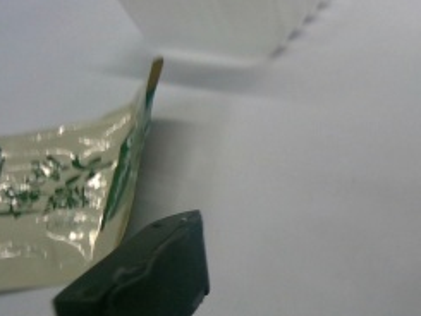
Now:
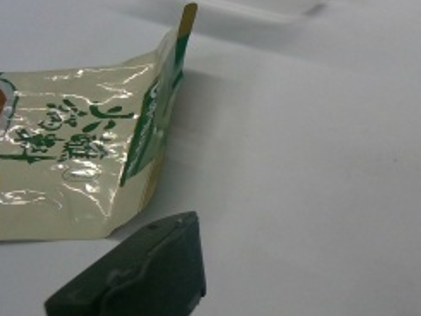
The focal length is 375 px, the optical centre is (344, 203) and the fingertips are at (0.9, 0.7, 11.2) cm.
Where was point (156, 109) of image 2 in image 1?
[131, 156]
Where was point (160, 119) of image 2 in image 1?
[134, 165]
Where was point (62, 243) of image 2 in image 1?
[48, 289]
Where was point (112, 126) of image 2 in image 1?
[92, 176]
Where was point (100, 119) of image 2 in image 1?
[81, 171]
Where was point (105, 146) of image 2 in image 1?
[86, 196]
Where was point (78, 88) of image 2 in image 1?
[60, 145]
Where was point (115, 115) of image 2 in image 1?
[96, 167]
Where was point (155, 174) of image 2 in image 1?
[127, 215]
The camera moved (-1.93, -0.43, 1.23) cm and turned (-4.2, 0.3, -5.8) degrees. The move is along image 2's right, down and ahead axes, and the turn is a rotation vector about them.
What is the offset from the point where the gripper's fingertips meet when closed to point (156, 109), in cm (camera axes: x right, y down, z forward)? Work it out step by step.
Same point in image 1: (131, 156)
Lens distortion: small
With the camera's turn undone = (131, 156) rotated by (4.2, -0.3, 5.8) degrees = (133, 106)
Disparity in x = 133 − 156 = -23 px
Pixels from centre = 133 − 344 = -211 px
Depth = (focal length × move right − pixels from centre × move ahead) ÷ disparity = (375 × (-1.93) − (-211) × 1.23) ÷ (-23) = (-723.75 − (-259.53)) ÷ (-23) = -464.22 ÷ (-23) = 20.2 cm
Right of the camera ≈ -10.2 cm
Down from the camera ≈ -5.2 cm
From the fingertips = (right, down, depth) − fingertips = (-10.2, -5.2, 20.2) − (0.9, 0.7, 11.2) = (-11.1, -5.9, 9.0) cm
If I closed now, would that point be between the fingertips? no
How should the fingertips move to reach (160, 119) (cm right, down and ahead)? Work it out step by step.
Same point in image 1: (134, 165)
Lens distortion: small
With the camera's turn undone = (134, 165) rotated by (4.2, -0.3, 5.8) degrees = (135, 115)
Disparity in x = 135 − 160 = -25 px
Pixels from centre = 135 − 344 = -209 px
Depth = (focal length × move right − pixels from centre × move ahead) ÷ disparity = (375 × (-1.93) − (-209) × 1.23) ÷ (-25) = (-723.75 − (-257.07)) ÷ (-25) = -466.68 ÷ (-25) = 18.7 cm
Right of the camera ≈ -9.3 cm
Down from the camera ≈ -4.3 cm
From the fingertips = (right, down, depth) − fingertips = (-9.3, -4.3, 18.7) − (0.9, 0.7, 11.2) = (-10.2, -5.0, 7.5) cm
If I closed now, would that point be between the fingertips? no
